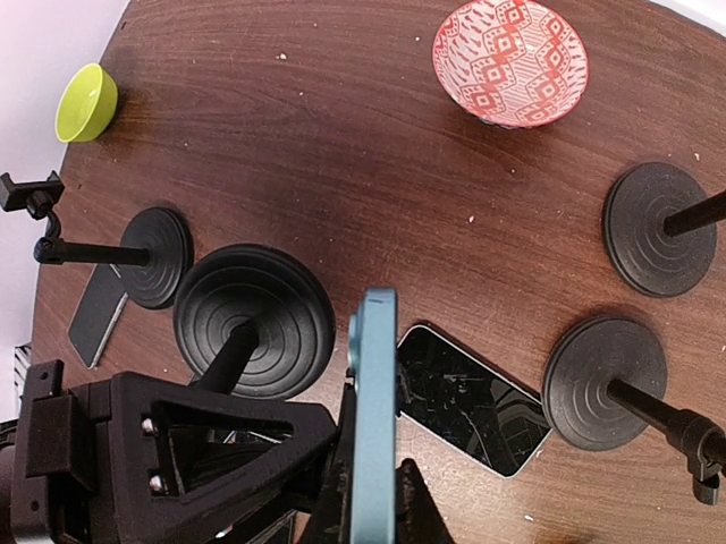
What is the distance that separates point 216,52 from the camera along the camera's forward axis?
0.374 metres

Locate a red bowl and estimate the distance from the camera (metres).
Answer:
(511, 59), 0.280 metres

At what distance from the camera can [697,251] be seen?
23.3 centimetres

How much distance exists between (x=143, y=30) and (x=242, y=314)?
489 mm

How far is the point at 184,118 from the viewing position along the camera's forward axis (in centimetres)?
38.1

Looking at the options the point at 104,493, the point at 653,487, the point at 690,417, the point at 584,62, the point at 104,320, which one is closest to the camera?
the point at 104,493

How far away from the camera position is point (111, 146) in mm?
415

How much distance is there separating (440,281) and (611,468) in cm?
23.2

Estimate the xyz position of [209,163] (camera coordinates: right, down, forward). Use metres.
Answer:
(-0.165, -0.109, 0.367)

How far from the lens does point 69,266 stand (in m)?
0.433

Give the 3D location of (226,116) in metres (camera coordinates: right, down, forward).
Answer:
(-0.149, -0.161, 0.365)

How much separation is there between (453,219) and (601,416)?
0.656 feet

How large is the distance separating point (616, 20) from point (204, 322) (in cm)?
44.0

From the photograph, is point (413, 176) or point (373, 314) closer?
point (373, 314)

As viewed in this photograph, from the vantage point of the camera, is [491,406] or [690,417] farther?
[491,406]

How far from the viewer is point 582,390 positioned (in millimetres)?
252

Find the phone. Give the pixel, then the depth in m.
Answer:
(374, 387), 0.078 m

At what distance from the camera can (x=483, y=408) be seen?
0.287m

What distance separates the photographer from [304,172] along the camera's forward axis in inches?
13.33
